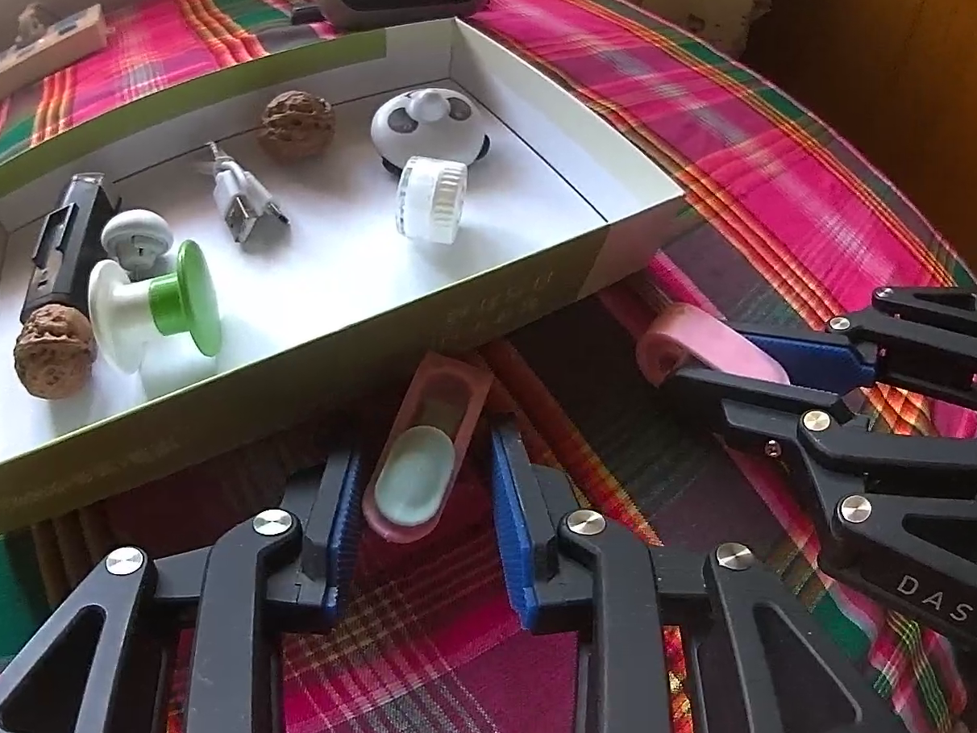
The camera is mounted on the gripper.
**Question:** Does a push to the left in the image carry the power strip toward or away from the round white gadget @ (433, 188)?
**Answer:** away from

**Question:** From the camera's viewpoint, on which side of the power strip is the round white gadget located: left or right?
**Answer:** right

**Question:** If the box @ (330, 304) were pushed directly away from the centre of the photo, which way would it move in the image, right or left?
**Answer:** left

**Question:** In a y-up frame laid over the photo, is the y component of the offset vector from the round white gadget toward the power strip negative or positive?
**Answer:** positive

